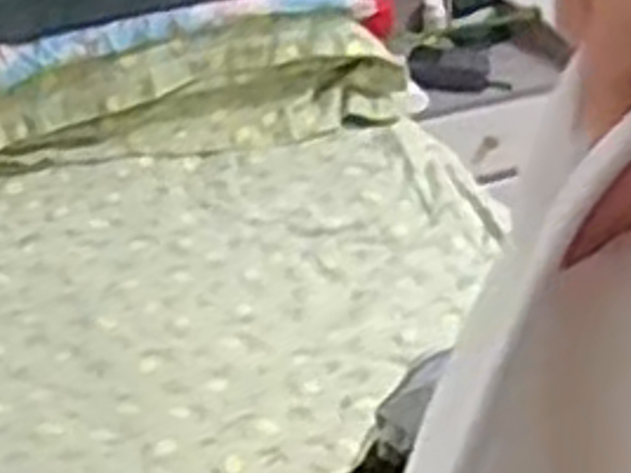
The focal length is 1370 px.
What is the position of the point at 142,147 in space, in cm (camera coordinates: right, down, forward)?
(-22.2, -11.5, 175.8)

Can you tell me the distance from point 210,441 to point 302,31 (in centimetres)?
67.9

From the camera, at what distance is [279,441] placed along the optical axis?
1256mm

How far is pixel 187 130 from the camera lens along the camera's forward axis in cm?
177.4

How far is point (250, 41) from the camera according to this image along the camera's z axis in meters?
1.716

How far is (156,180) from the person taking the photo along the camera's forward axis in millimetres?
1686

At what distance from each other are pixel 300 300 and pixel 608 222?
45.14 inches

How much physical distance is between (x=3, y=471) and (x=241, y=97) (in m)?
0.669

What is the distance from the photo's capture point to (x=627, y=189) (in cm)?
29.5

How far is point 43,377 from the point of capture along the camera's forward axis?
1.361 meters

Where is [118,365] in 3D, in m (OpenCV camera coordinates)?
(-0.198, 0.131, 1.372)

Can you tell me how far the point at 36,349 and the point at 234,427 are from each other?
0.251m

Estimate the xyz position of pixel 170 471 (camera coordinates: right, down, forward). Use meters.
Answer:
(-0.131, 0.214, 1.242)

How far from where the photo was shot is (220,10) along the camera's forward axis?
1.689 metres

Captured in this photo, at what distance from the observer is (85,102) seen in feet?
5.650

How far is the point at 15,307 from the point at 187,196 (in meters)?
0.284

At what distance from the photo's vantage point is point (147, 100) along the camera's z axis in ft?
5.654

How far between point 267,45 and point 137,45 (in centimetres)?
16.9
